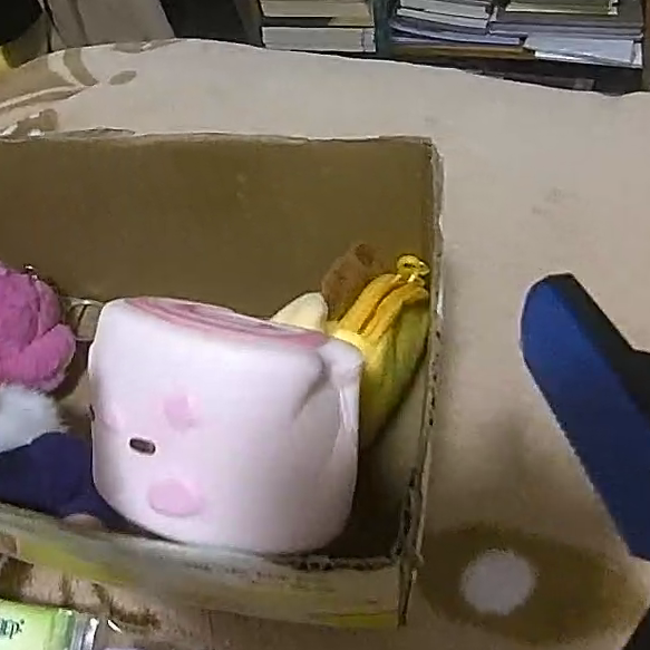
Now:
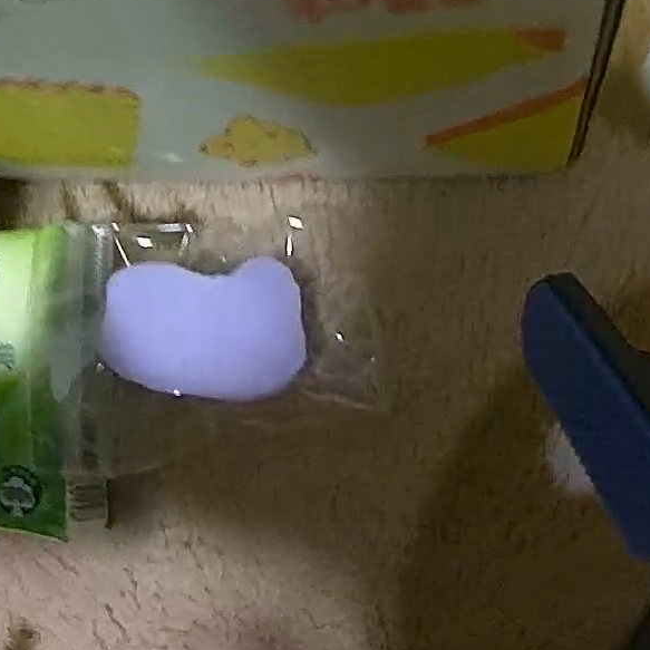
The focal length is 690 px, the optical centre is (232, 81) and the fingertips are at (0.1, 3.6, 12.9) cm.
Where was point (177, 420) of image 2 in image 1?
out of view
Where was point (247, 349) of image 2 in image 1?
out of view
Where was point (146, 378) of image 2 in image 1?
out of view
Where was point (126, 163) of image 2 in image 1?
[120, 586]
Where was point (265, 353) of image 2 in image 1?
out of view
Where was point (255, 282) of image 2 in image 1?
out of view
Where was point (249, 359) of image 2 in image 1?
out of view
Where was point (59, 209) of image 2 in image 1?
[58, 589]
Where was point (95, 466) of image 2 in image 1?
out of view
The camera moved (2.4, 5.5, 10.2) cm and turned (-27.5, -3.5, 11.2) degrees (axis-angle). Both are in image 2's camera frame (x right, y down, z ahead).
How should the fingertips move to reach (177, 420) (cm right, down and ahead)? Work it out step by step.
In image 1: out of view, so can't triangulate
Estimated depth ≈ 13.7 cm
Right of the camera ≈ -1.2 cm
Down from the camera ≈ 7.4 cm
From the fingertips = (right, down, depth) - fingertips = (-1.2, 7.4, 13.7) - (0.1, 3.6, 12.9) = (-1.3, 3.8, 0.8) cm
Between the fingers? no
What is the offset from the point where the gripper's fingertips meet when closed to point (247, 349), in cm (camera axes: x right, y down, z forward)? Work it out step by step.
In image 1: out of view, so can't triangulate
Estimated depth ≈ 13.2 cm
Right of the camera ≈ 0.3 cm
Down from the camera ≈ 5.4 cm
From the fingertips = (right, down, depth) - fingertips = (0.3, 5.4, 13.2) - (0.1, 3.6, 12.9) = (0.2, 1.8, 0.3) cm
Between the fingers? maybe
